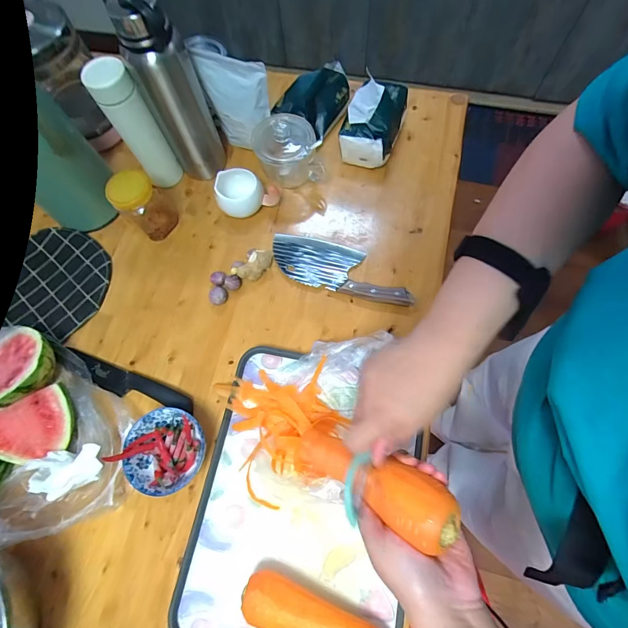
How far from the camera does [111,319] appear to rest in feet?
1.982

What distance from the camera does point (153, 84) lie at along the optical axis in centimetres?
52.6

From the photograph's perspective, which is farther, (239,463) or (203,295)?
(203,295)

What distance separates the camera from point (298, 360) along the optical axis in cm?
54.7

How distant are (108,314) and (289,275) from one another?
31.3 cm

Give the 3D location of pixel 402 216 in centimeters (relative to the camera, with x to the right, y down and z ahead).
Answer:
(15.8, -17.4, 63.9)

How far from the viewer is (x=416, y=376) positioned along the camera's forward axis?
1.050 ft

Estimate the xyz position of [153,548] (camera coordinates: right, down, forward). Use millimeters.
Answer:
(-220, 321, 490)

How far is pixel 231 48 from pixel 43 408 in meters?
1.647

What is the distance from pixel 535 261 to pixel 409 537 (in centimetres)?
25.6

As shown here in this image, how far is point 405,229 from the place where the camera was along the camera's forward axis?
0.630m

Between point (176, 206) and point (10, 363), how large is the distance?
0.362m

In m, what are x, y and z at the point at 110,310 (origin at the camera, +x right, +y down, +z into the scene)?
(-0.345, -0.005, 0.608)

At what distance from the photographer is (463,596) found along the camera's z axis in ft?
0.902

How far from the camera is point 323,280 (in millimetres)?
607

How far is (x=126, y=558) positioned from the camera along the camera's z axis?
0.488 m

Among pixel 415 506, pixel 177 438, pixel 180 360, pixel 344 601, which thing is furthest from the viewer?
pixel 180 360

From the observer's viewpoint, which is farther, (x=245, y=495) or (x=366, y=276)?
(x=366, y=276)

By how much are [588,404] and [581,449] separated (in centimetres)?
3.5

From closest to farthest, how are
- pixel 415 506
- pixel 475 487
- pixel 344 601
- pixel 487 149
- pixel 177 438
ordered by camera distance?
pixel 415 506, pixel 344 601, pixel 177 438, pixel 475 487, pixel 487 149

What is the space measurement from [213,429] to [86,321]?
290 mm

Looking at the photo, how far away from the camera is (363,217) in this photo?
64.5 centimetres

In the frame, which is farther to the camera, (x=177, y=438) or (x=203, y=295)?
(x=203, y=295)
